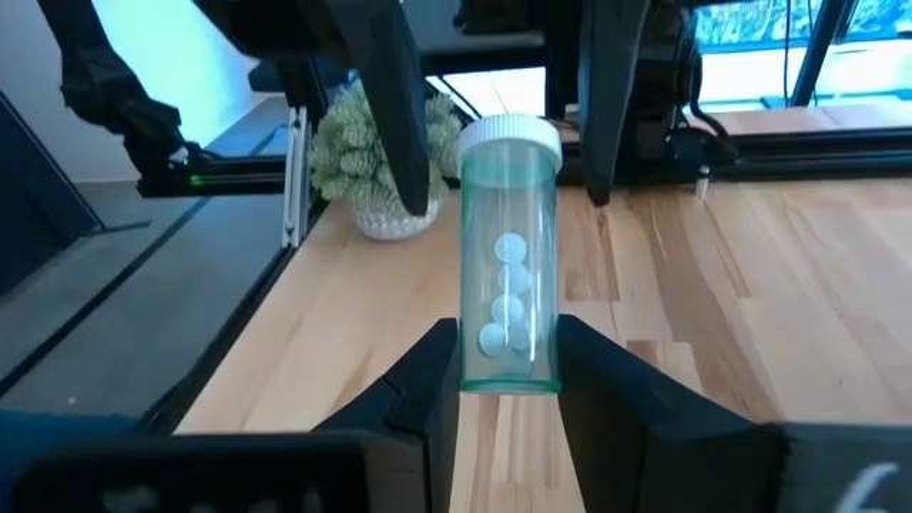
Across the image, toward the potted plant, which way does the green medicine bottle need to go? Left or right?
Left
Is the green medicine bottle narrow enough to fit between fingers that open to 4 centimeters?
Yes
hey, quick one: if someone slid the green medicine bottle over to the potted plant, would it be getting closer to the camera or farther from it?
Farther
